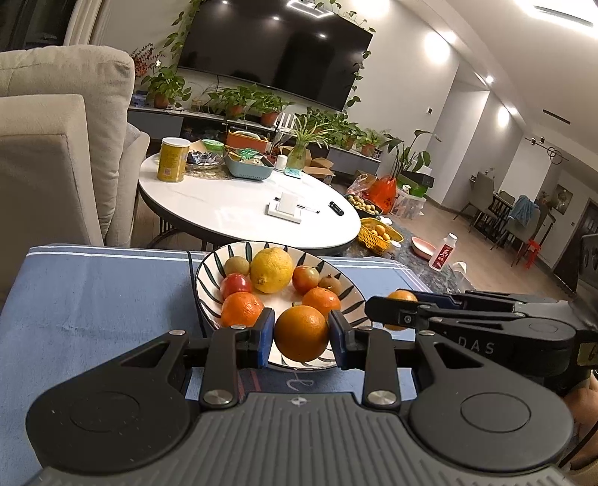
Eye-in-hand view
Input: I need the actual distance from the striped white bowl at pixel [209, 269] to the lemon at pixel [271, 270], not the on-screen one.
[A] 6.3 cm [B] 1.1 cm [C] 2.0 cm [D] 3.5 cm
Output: A
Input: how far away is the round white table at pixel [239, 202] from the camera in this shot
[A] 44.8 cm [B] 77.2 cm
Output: B
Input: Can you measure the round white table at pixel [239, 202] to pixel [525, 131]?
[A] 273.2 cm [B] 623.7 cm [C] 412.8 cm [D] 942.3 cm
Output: B
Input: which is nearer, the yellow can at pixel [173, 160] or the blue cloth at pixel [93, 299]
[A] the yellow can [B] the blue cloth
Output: B
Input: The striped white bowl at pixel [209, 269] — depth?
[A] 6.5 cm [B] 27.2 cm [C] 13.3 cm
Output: B
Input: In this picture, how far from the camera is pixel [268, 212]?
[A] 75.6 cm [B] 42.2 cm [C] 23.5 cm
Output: A
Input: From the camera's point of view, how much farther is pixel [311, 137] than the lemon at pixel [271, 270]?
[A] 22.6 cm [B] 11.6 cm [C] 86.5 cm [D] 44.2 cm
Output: C
